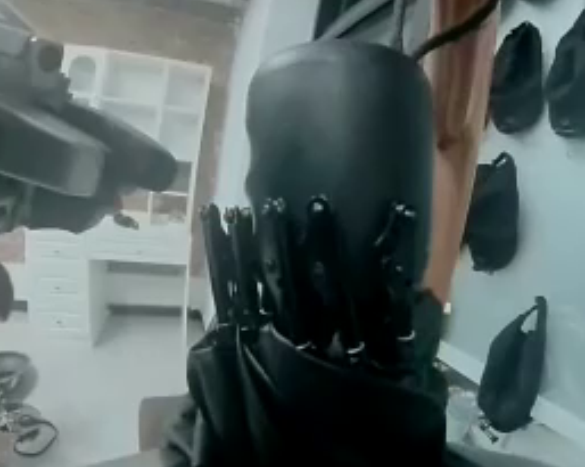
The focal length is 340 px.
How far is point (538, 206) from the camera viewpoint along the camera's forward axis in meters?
0.606

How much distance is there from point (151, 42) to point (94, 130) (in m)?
2.789

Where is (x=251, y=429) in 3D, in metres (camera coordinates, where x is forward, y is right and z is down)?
(0.078, -0.011, 0.049)

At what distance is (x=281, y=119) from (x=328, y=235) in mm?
32

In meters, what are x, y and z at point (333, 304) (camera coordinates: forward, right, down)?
(0.079, 0.010, 0.017)

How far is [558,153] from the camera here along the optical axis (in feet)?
1.872

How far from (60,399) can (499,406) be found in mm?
1879

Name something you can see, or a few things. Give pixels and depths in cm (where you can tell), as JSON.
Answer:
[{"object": "folded black fabric umbrella", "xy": [319, 370], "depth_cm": 7.6}, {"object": "thin dark cord", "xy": [458, 28]}]

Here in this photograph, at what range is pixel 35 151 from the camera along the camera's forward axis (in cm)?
14.8

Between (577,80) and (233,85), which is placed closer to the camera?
(577,80)

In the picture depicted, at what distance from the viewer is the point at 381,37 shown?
117.0 cm

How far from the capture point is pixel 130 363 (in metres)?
1.929

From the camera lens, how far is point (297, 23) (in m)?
1.702

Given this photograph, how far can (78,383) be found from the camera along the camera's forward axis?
1.618 metres

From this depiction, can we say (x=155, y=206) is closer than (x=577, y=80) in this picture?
No

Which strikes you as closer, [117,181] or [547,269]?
[117,181]

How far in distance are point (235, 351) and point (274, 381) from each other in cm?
1.2

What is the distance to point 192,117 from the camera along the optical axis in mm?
2419
